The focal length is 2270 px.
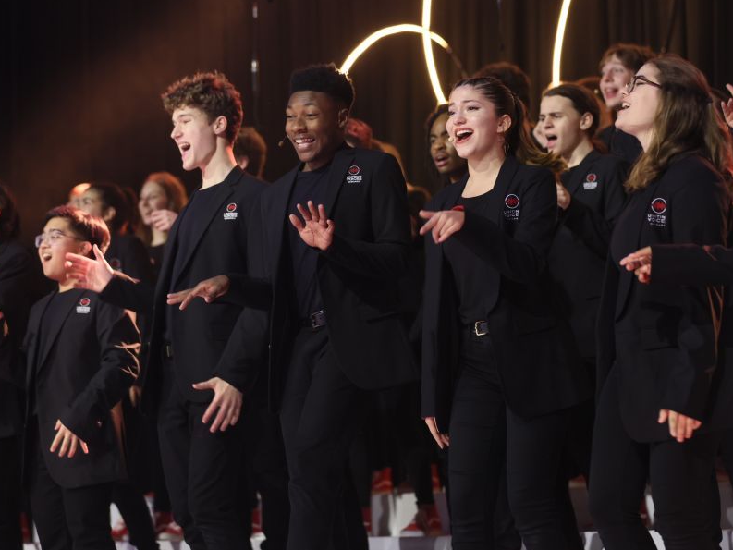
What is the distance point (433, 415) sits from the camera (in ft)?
22.4

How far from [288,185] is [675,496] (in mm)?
2167

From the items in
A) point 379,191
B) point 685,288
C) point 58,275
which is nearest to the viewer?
point 685,288

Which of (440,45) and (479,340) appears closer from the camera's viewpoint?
(479,340)

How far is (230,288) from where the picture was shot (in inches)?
284

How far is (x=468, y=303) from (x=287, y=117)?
1.12m

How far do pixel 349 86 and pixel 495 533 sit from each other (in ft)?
5.67

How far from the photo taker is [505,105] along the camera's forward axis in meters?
7.34

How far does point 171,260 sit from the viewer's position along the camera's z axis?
26.5 ft

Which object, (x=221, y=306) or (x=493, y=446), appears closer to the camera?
(x=493, y=446)

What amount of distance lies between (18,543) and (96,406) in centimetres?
130

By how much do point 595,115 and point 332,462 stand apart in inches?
107

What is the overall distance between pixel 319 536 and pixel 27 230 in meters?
8.80

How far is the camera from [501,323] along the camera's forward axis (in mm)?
6682

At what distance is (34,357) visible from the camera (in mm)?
8724

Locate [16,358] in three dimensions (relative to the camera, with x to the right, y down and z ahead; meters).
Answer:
(-1.47, 0.35, 9.56)

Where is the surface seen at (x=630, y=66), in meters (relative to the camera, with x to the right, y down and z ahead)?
(1.15, -0.91, 9.84)

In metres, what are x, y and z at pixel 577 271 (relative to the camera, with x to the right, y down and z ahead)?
(0.78, -0.01, 8.36)

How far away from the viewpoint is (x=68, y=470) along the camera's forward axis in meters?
8.18

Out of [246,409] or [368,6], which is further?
[368,6]

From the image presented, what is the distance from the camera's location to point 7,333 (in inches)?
375

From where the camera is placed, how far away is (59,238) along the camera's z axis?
9067 millimetres

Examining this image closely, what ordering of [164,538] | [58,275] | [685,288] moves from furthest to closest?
[164,538], [58,275], [685,288]
